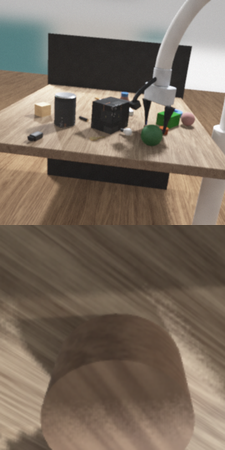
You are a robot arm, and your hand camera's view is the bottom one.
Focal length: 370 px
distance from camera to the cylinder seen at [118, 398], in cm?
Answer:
About 9.2 cm
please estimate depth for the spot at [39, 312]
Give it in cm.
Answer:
About 10.9 cm
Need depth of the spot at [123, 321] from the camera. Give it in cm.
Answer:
About 10.3 cm
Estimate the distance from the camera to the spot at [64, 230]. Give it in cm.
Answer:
About 9.7 cm
